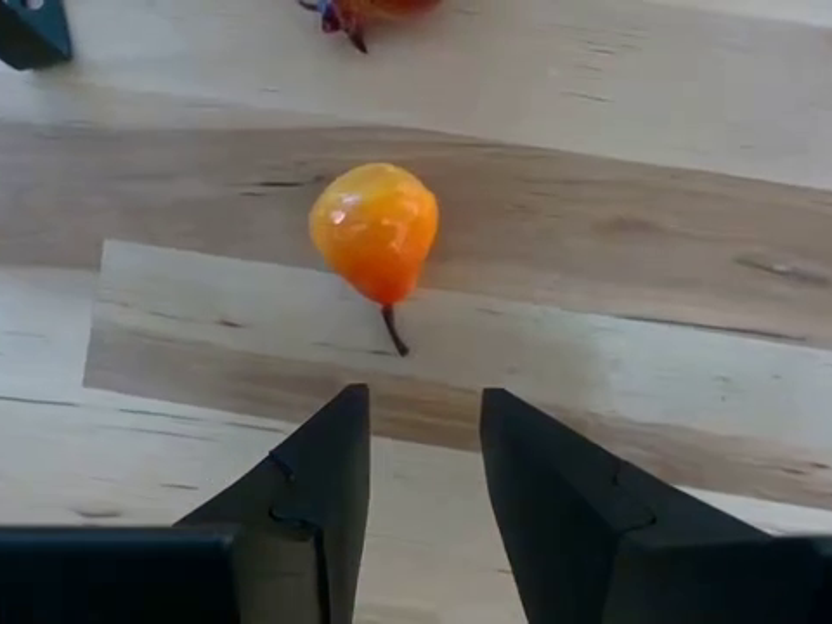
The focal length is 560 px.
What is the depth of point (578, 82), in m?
0.157
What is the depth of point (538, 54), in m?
0.158
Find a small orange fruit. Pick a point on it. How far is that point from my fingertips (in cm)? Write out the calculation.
Where the fingertips would meet: pixel (421, 415), depth ≈ 11.0 cm
Small orange fruit: pixel (375, 210), depth ≈ 13.5 cm
Ahead = object depth − fingertip depth = 13.5 − 11.0 = 2.5 cm
Right of the fingertips ≈ -0.9 cm
Down from the fingertips ≈ -4.4 cm
Straight-line distance = √(ahead² + right² + down²) = √(2.5² + (-0.9)² + (-4.4)²) = 5.1 cm
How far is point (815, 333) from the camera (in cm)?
15.6
